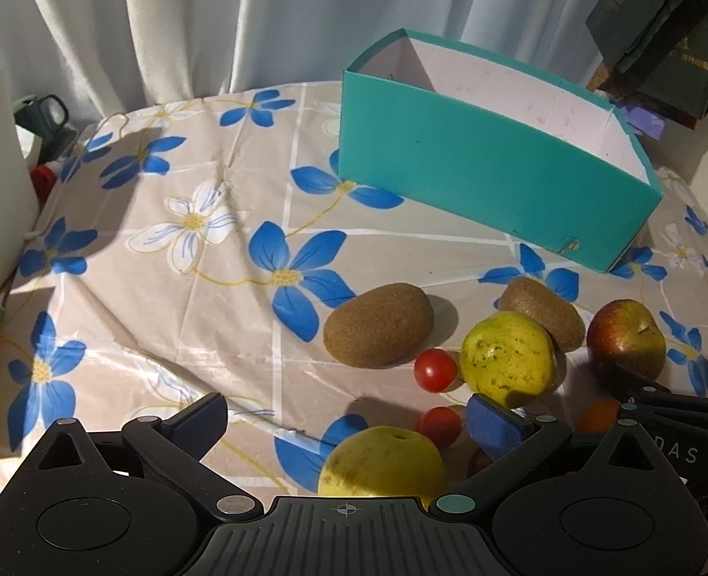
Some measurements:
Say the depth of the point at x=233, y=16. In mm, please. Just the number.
360
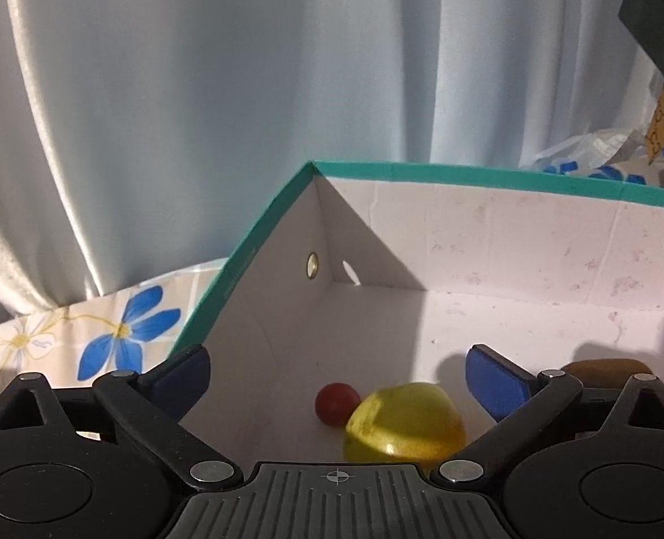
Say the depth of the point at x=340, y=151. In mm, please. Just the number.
378
